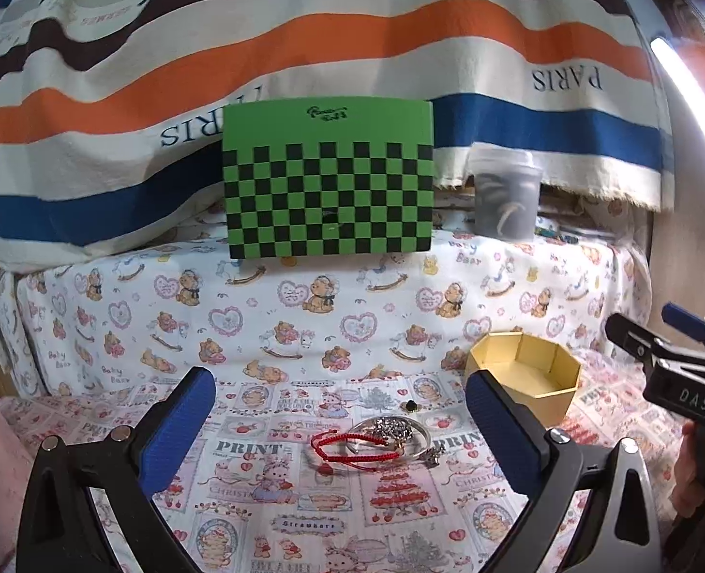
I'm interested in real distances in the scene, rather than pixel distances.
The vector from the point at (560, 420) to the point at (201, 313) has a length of 0.360 metres.
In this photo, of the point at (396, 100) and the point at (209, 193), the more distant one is the point at (209, 193).
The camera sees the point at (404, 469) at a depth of 0.188 metres.
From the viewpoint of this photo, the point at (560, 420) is 0.203 metres away.
